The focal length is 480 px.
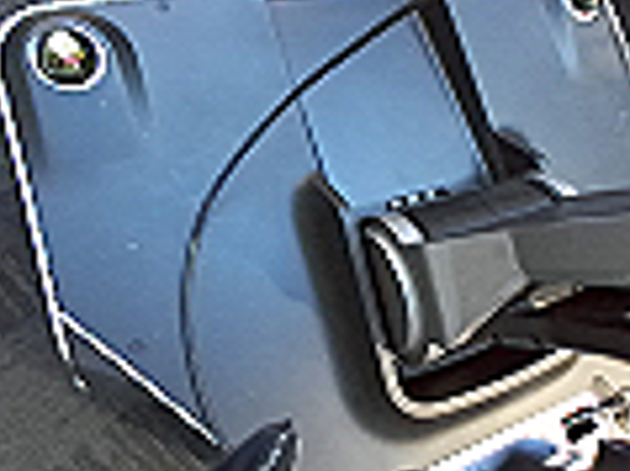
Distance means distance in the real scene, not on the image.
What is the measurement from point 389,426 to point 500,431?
10.8cm

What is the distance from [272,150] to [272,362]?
0.18 m

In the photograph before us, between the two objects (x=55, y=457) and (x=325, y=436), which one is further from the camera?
(x=55, y=457)

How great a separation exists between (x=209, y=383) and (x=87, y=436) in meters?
0.46

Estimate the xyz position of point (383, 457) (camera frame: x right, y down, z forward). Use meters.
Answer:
(0.058, 0.187, 0.390)

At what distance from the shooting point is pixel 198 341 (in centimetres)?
37.8

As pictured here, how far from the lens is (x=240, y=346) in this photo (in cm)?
38.0

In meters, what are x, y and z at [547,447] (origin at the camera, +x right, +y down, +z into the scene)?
(0.218, 0.199, 0.423)

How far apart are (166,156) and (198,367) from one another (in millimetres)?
169

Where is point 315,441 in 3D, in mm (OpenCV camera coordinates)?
(0, 167, 380)

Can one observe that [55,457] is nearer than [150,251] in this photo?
No

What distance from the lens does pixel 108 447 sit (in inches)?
28.27

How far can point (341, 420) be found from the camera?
15.21 inches

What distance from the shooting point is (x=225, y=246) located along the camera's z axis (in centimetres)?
38.8

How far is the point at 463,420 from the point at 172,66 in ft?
1.28

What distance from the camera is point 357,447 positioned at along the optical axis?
0.39 m

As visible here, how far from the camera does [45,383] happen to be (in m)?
0.71

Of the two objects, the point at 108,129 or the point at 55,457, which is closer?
the point at 108,129

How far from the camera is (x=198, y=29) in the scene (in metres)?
0.41

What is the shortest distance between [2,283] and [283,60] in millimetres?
540

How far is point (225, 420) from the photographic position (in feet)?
1.22
